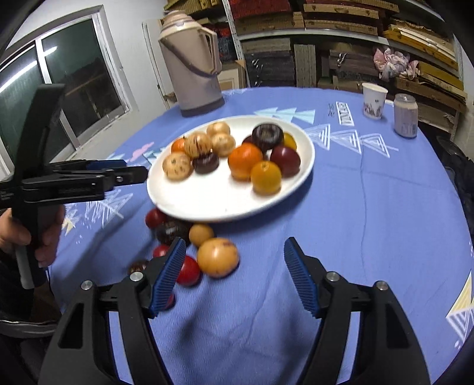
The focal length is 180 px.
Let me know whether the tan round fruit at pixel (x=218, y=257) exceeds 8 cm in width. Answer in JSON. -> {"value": false}
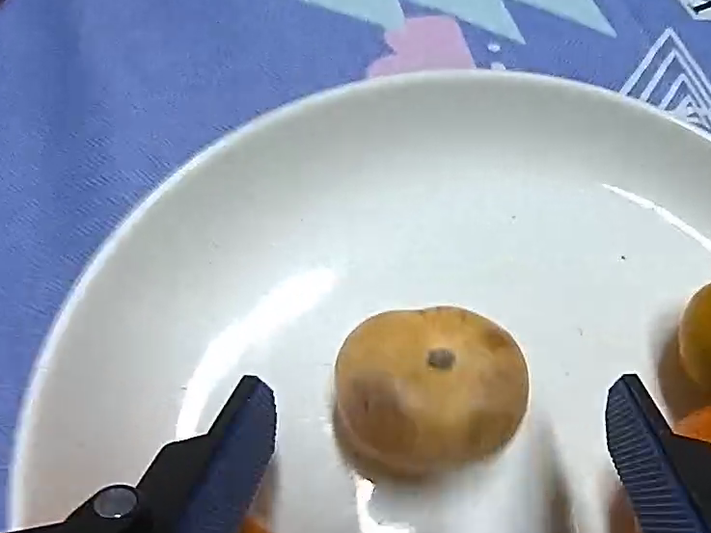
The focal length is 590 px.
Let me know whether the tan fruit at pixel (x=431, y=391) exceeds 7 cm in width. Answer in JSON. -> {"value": false}
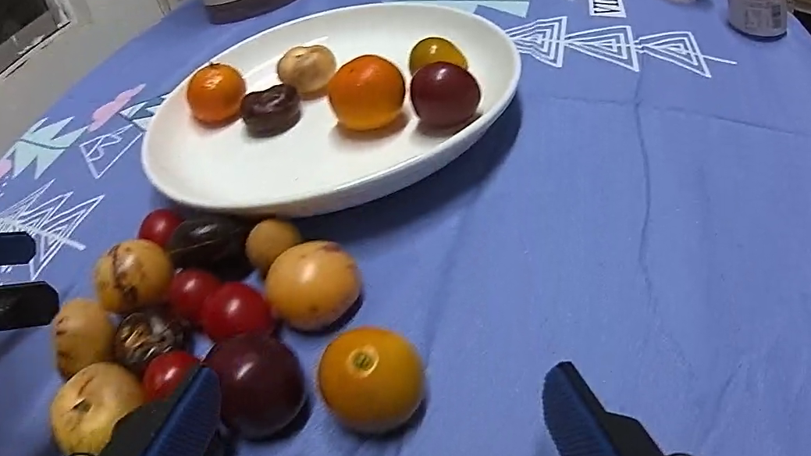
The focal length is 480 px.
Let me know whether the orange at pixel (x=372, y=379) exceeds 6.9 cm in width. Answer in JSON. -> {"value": false}
